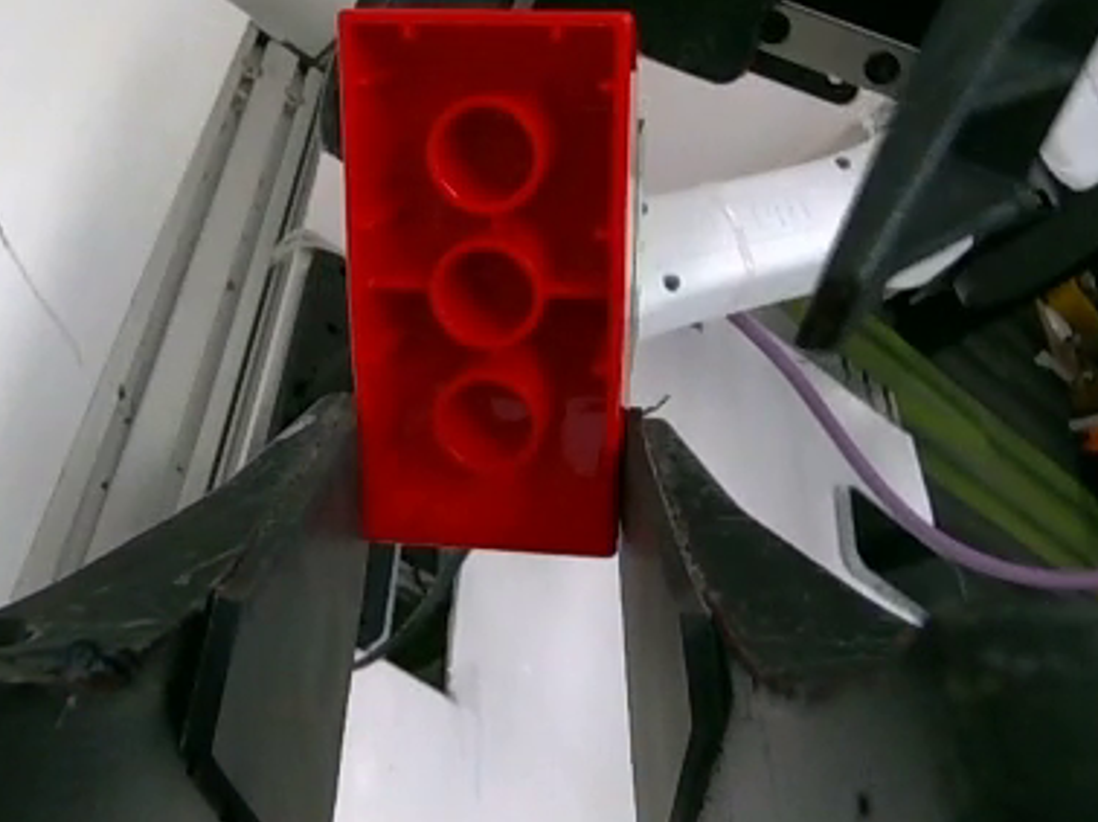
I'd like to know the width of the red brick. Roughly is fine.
33 mm
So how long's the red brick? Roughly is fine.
63 mm
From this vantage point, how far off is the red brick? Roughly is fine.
131 mm
